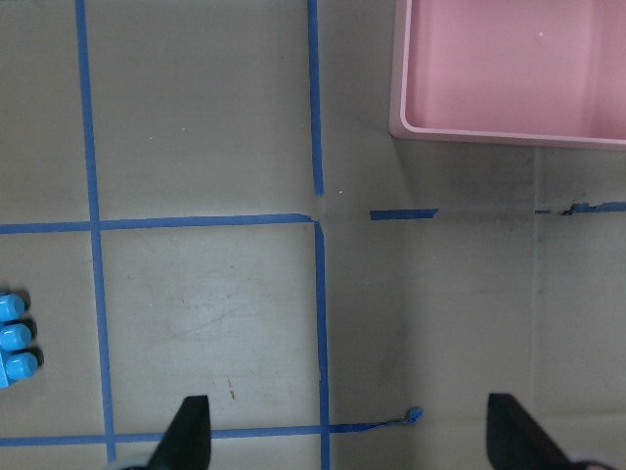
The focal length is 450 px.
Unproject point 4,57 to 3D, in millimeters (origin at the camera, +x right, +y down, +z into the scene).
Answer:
(-324, -187, 469)

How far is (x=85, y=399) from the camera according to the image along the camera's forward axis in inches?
19.74

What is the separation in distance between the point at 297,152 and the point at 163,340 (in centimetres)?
25.2

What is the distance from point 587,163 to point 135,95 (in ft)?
1.615

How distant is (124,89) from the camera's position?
1.560 feet

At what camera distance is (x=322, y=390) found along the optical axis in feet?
1.667

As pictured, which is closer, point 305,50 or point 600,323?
point 305,50

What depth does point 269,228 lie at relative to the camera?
492 millimetres

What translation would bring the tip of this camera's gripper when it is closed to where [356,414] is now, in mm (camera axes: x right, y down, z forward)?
(34, 143, 352)

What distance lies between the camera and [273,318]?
1.641ft

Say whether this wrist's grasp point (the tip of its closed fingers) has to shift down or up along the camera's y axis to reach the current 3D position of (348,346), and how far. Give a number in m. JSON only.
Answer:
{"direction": "down", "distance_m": 0.064}

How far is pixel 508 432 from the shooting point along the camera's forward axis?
0.424ft

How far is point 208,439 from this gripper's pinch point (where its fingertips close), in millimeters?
50

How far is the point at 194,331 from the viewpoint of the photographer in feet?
1.636

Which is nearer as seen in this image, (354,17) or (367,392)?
(354,17)

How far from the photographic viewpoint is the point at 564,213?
0.501m

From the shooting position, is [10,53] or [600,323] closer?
[10,53]

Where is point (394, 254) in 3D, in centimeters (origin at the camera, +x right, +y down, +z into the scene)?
(8.7, 1.9, 49.8)

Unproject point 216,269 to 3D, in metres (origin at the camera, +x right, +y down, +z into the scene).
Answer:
(-0.108, 0.036, 0.494)

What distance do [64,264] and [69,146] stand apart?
12.7 cm

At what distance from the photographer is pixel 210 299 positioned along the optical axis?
1.628ft

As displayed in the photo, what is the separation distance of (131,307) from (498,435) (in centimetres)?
44.1

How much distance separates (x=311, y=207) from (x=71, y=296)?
0.277 m

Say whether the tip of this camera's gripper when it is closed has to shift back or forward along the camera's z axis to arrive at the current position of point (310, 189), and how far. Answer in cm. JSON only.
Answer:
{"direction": "forward", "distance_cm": 33.0}

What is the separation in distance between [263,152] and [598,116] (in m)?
0.364
